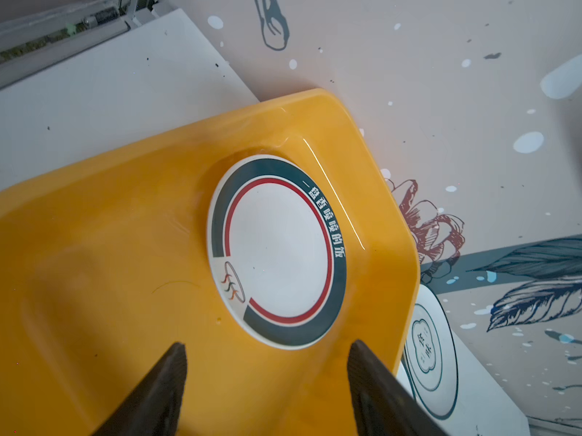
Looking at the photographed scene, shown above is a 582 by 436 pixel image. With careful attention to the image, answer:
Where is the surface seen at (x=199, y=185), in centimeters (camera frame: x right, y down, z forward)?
(-8.2, -2.7, 21.2)

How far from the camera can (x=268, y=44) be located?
0.904ft

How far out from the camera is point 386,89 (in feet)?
0.92

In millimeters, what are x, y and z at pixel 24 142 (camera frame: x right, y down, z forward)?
(-170, -45, 138)

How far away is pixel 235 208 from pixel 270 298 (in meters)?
0.08

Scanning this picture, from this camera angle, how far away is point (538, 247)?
372 millimetres

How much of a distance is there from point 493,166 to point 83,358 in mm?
419

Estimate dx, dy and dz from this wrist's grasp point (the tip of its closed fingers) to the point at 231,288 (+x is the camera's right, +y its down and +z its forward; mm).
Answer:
(-38, 4, 100)

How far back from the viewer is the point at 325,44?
0.26 metres

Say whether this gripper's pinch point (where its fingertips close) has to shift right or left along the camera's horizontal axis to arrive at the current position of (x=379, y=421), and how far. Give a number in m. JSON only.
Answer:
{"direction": "right", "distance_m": 0.036}

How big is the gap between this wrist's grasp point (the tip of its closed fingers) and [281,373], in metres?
0.16

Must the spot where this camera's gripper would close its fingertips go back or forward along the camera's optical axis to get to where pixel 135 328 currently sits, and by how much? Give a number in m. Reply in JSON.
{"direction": "forward", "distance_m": 0.065}

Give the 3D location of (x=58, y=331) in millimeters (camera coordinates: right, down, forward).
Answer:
(-135, 62, 130)

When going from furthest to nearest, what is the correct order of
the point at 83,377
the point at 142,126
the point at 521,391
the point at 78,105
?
the point at 521,391
the point at 142,126
the point at 78,105
the point at 83,377

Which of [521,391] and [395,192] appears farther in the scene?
[521,391]

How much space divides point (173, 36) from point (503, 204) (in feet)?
1.43

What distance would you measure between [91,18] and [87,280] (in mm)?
256

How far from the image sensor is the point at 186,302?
0.19 meters

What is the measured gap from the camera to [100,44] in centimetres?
18.8

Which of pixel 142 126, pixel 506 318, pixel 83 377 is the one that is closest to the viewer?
pixel 83 377

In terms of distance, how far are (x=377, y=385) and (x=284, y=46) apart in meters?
0.30

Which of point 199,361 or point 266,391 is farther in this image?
point 266,391

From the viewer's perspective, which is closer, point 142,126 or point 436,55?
point 142,126

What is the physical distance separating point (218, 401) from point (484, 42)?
362 mm

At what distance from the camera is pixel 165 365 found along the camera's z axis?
76 mm

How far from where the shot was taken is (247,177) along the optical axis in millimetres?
239

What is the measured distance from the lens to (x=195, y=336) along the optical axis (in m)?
0.18
